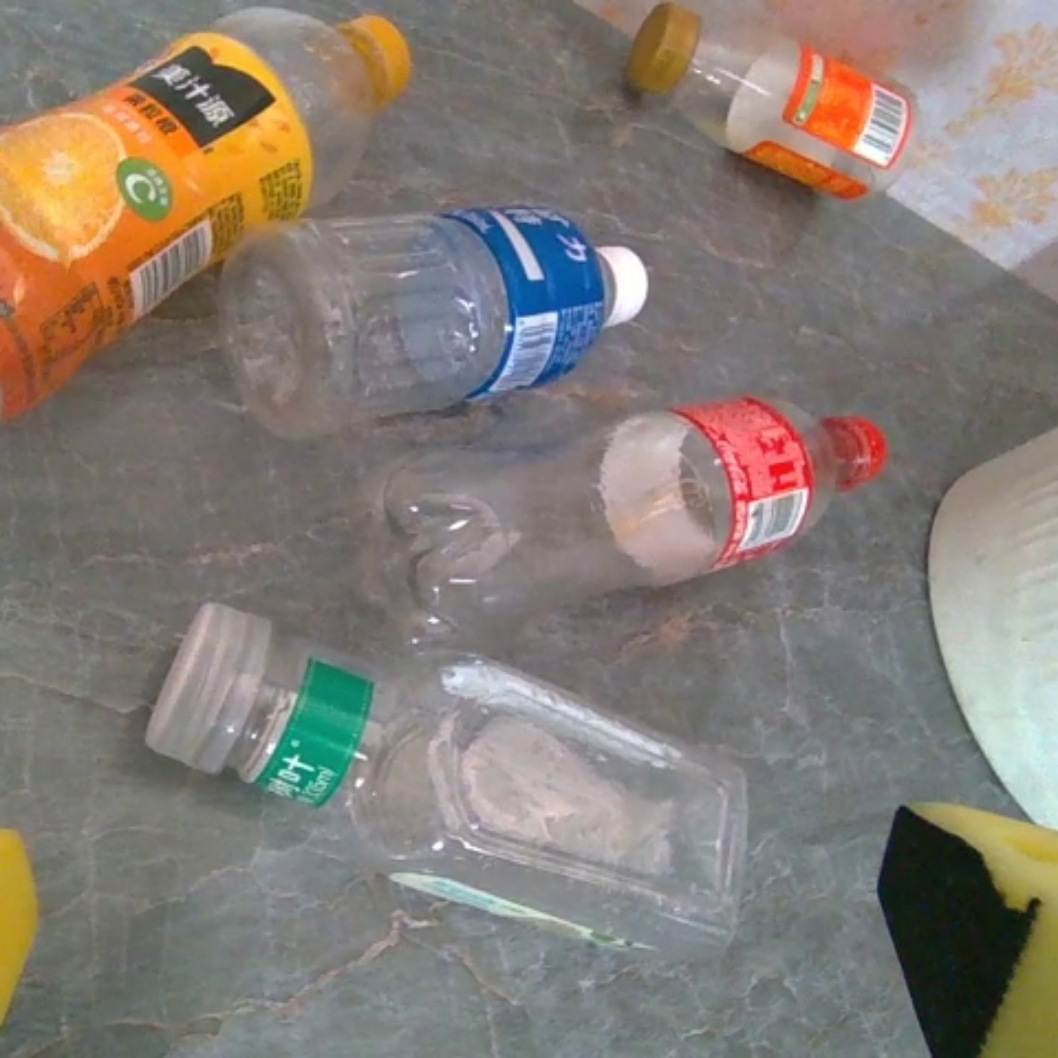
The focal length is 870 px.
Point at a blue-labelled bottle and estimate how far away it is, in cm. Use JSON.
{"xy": [369, 318], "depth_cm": 24.3}
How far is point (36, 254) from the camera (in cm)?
20.8
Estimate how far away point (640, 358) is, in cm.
38.4
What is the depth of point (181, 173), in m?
0.24
